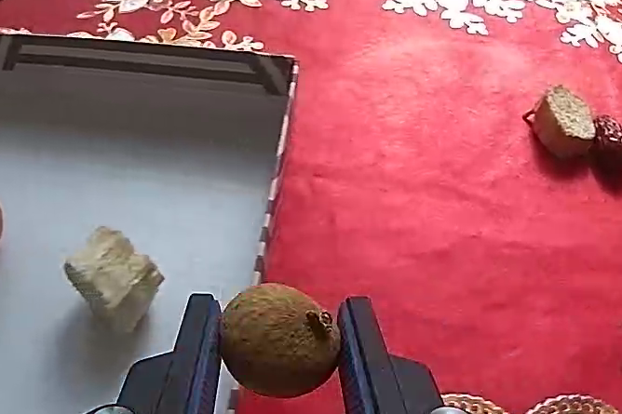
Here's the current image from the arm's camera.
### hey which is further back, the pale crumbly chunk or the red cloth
That would be the red cloth.

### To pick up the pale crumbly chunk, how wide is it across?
Something like 2.8 centimetres.

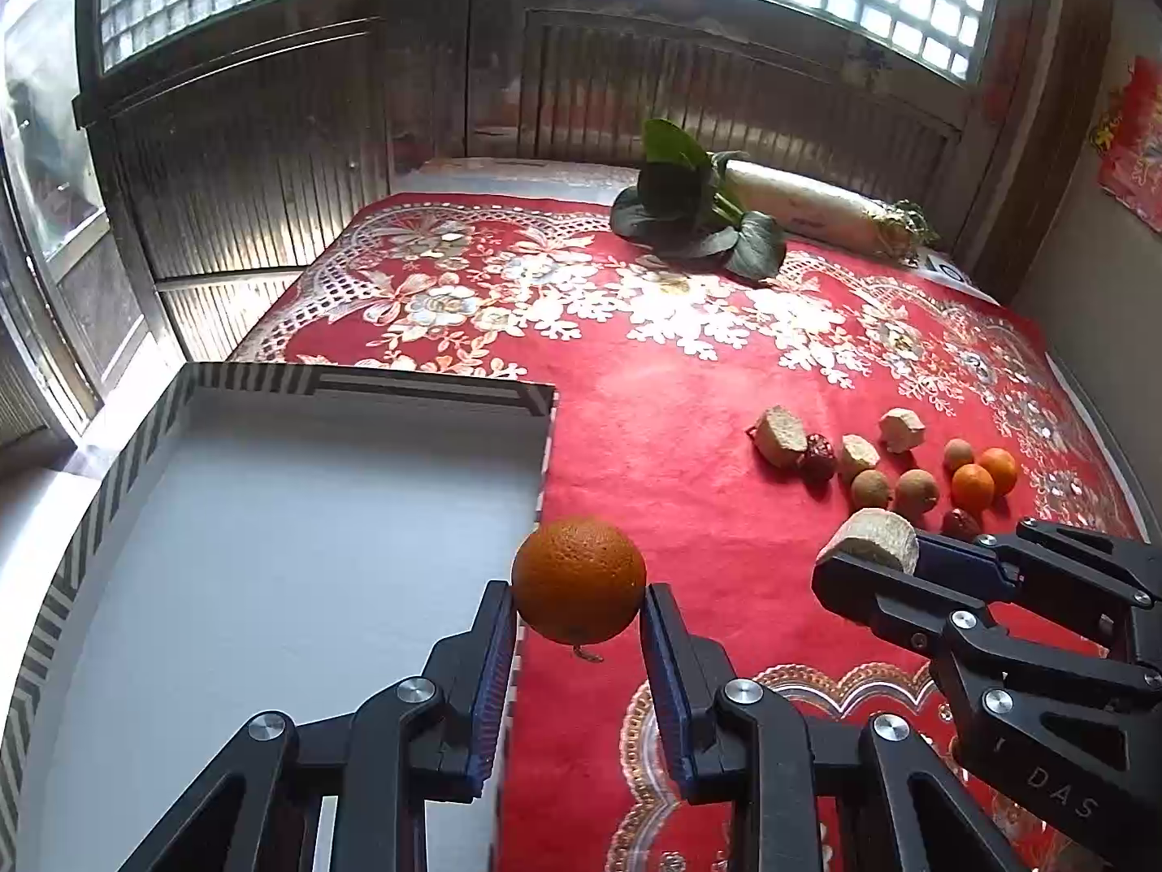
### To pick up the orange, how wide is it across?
Something like 3.1 centimetres.

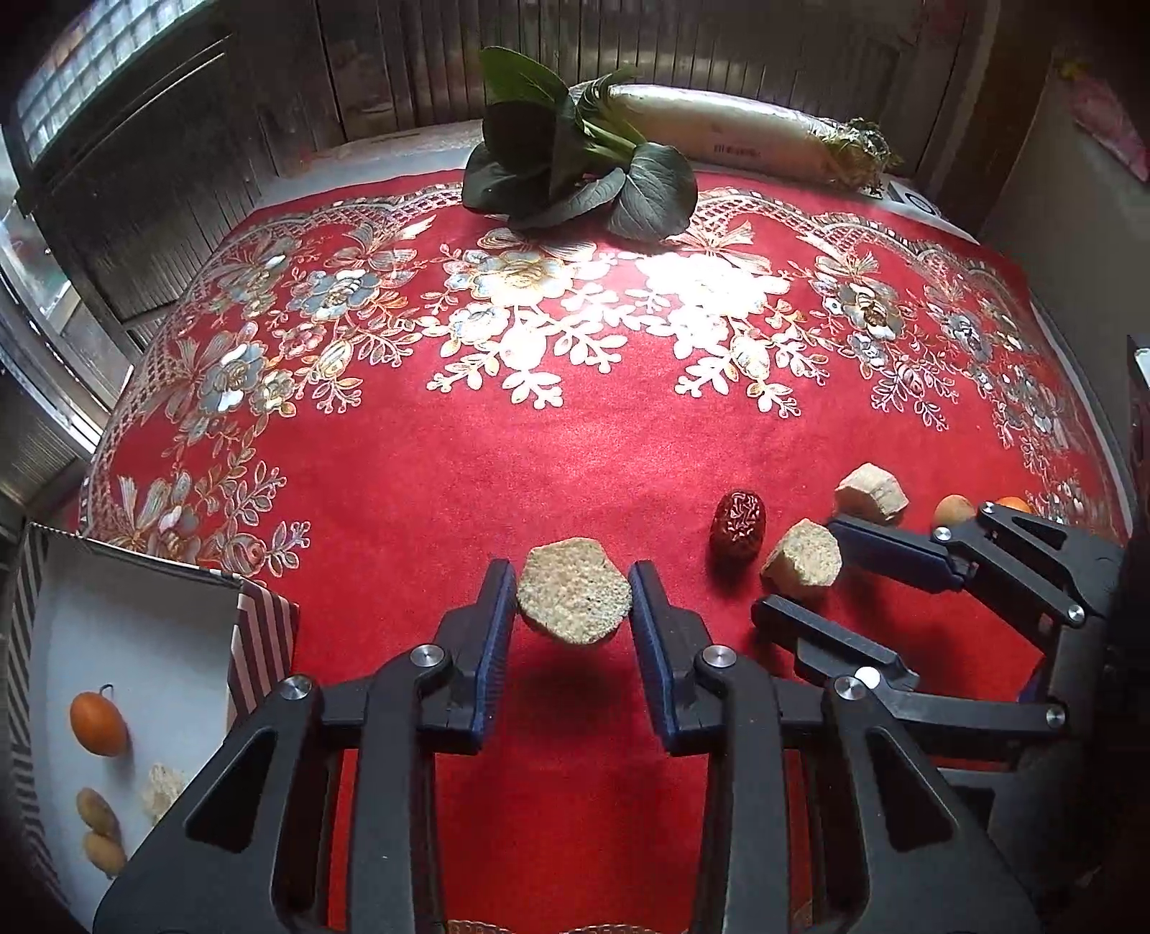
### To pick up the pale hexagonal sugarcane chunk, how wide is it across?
Something like 2.9 centimetres.

